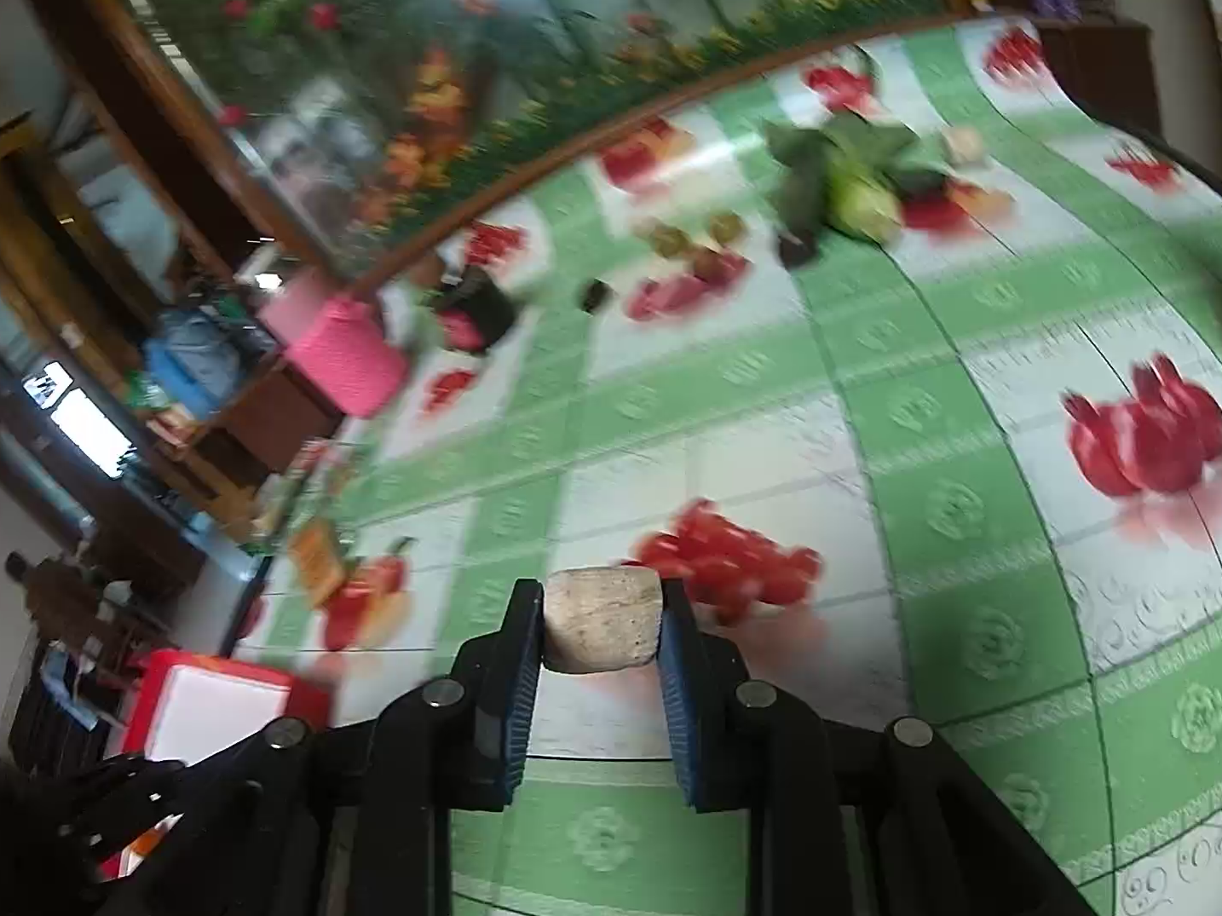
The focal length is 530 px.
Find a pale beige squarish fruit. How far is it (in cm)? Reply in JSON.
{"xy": [601, 620], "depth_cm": 10.9}
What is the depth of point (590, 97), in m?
0.974
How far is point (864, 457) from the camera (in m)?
0.178
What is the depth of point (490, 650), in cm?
9.0
